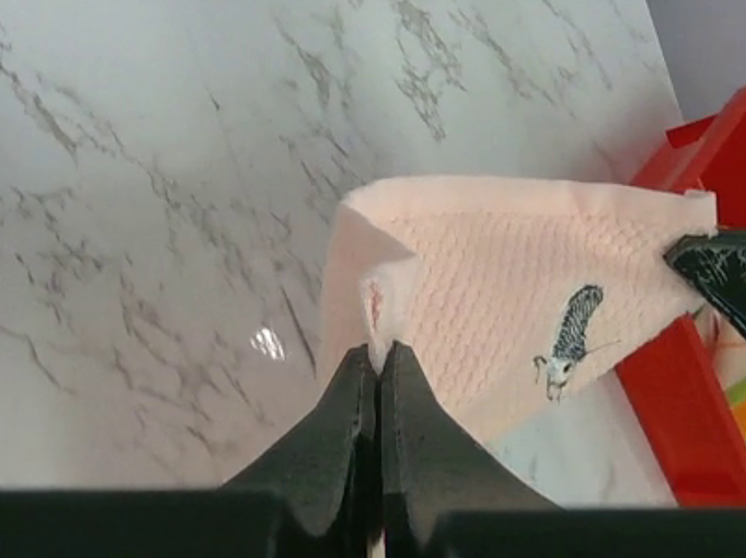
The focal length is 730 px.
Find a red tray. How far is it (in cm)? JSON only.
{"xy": [707, 151], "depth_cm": 54.1}
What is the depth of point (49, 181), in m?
0.289
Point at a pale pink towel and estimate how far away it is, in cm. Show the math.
Position in the image: (518, 285)
Endpoints: (509, 426), (523, 181)
Apparent size = √((523 - 509)² + (426 - 181)²) = 245 px
True size ≈ 7.4 cm
Distance from the camera = focal length × true size / apparent size = 730 × 7.4 / 245 = 22.0 cm
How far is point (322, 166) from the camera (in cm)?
38.7
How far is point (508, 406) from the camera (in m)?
0.220
